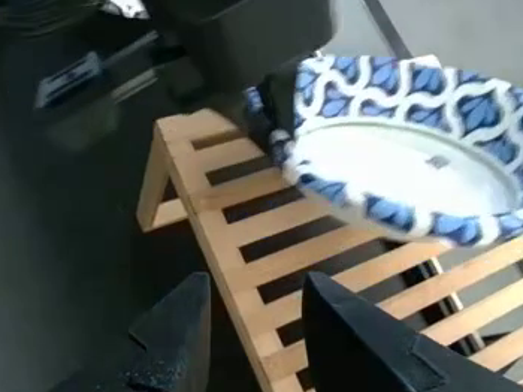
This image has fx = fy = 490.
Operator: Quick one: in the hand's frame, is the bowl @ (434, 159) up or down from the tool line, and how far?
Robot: Down by 0.021 m
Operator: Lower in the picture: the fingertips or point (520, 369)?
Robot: Point (520, 369)
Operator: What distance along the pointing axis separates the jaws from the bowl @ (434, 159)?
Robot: 0.214 m
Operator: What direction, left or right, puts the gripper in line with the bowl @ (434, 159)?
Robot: Right
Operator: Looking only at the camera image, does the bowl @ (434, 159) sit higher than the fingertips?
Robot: Yes
